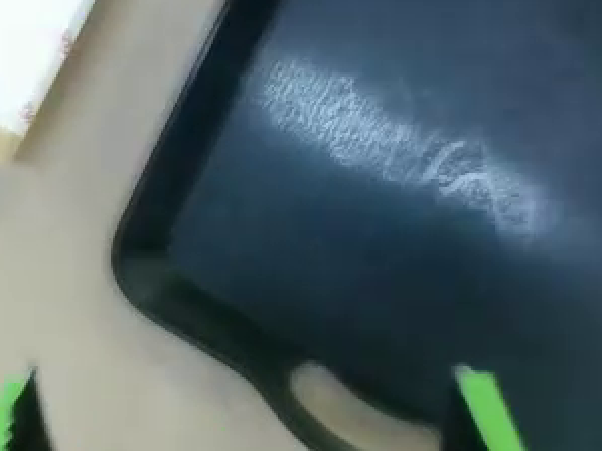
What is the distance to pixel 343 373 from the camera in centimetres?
33.5

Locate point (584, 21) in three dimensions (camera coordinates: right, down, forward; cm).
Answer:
(12.9, -9.0, 30.4)

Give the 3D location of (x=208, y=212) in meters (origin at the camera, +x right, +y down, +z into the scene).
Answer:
(-0.043, -0.006, 0.336)

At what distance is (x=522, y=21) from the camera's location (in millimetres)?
308

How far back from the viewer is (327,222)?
0.33 metres

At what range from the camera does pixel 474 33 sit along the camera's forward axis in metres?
0.31

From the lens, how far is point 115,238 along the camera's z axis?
31.9 centimetres

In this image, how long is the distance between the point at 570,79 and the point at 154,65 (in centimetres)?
19.3

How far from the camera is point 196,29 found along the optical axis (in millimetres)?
333

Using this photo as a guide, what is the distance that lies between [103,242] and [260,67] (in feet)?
0.38

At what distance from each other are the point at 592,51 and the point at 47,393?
31.7 centimetres

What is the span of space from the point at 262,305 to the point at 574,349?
0.480 feet

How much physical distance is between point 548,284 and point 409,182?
7.9 centimetres

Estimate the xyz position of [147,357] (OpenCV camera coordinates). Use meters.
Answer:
(-0.074, 0.065, 0.350)

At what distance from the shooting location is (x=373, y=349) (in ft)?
1.09

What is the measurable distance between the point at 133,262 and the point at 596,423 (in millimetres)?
229

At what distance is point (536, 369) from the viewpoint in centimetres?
32.1

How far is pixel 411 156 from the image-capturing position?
0.32 m
